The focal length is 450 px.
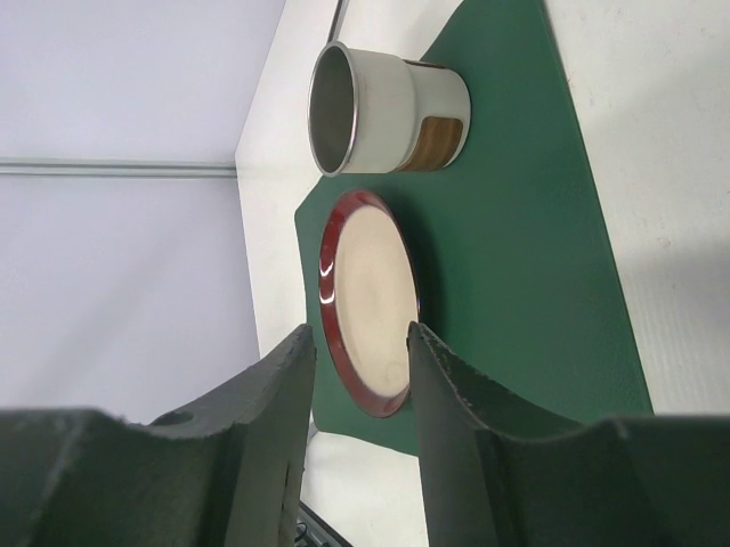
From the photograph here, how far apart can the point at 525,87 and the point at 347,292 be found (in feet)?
0.872

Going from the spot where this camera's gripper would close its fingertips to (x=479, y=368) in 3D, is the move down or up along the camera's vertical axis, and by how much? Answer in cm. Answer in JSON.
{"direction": "down", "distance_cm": 4.1}

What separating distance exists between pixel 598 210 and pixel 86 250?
974 mm

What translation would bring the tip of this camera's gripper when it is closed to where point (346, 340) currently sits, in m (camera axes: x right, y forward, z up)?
(-0.019, 0.314, -0.045)

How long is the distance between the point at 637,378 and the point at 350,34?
14.97 inches

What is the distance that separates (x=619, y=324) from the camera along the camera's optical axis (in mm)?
200

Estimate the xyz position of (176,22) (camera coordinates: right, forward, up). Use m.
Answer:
(-0.258, 0.597, 0.349)

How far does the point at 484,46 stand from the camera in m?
0.260

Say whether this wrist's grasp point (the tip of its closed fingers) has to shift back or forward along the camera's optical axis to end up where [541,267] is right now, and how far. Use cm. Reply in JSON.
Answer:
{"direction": "forward", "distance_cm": 8.8}

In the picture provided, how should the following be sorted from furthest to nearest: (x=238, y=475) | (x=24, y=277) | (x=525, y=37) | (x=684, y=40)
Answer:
(x=24, y=277), (x=525, y=37), (x=684, y=40), (x=238, y=475)

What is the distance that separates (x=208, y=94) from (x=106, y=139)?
0.816 feet

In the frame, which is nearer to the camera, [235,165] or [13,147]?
[13,147]

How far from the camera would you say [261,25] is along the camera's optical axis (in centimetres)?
62.6

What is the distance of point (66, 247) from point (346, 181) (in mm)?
726

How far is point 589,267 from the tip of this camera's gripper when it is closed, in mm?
127

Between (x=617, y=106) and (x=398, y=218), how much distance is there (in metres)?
0.194

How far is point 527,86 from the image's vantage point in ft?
0.769

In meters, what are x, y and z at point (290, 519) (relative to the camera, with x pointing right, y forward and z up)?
(-0.017, 0.101, -0.055)

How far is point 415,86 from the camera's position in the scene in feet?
0.835

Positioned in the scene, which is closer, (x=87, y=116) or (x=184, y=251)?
(x=87, y=116)

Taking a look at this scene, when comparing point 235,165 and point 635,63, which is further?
point 235,165

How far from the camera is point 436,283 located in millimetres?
327

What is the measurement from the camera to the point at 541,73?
0.226 meters

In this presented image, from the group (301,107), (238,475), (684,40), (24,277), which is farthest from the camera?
(24,277)

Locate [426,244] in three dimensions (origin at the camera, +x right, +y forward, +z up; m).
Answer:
(0.045, 0.333, 0.026)

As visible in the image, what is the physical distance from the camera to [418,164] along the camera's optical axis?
11.14 inches

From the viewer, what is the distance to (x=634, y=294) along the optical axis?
0.193 m
